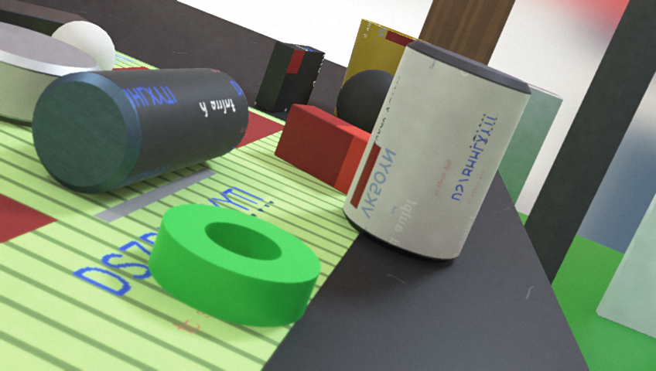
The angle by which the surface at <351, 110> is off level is 78 degrees.
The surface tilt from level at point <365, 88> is 62 degrees.
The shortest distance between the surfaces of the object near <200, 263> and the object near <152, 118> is 0.030 m.
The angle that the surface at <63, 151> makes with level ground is 90 degrees.
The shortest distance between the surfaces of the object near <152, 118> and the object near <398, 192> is 0.069 m.
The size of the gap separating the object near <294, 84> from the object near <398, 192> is 0.212 m.
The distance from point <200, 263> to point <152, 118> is 0.089 m.
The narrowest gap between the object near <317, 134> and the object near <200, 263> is 0.168 m.
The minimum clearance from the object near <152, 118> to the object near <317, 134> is 0.072 m.
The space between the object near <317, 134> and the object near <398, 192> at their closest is 0.020 m.
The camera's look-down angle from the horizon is 14 degrees.
